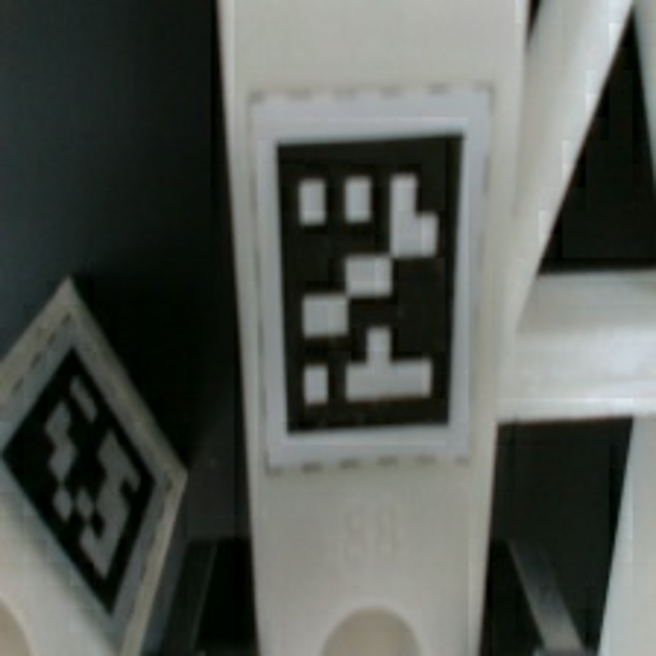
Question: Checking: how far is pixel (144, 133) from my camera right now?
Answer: Around 8.0 centimeters.

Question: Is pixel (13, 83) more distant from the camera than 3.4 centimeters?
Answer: yes

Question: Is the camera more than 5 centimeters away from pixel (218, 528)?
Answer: yes

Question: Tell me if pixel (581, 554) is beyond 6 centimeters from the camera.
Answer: yes

